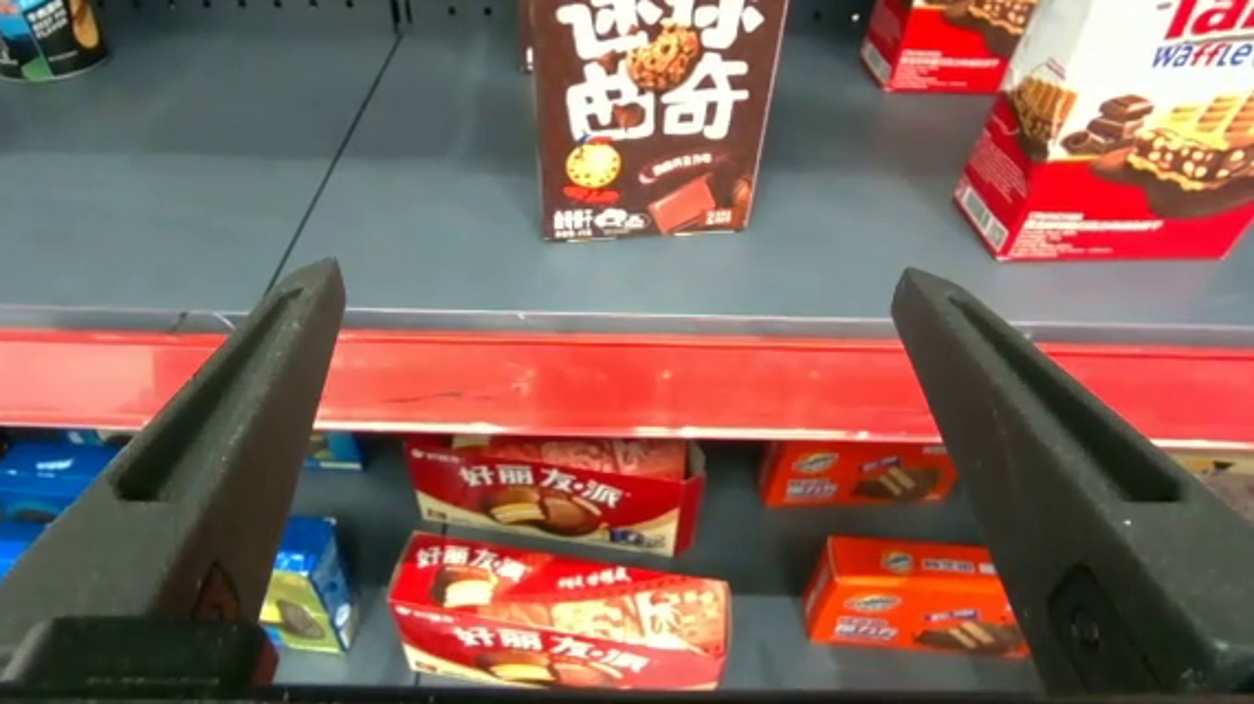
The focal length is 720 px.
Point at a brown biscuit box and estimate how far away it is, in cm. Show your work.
Location: (656, 64)
Endpoints: (535, 75), (773, 75)
Apparent span = 773 − 535 = 238 px
Actual span ≈ 8.8 cm
Depth = focal length × actual span / apparent span = 720 × 8.8 / 238 = 26.6 cm
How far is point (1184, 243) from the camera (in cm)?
28.6
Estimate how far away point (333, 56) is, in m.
0.441
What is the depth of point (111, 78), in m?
0.416
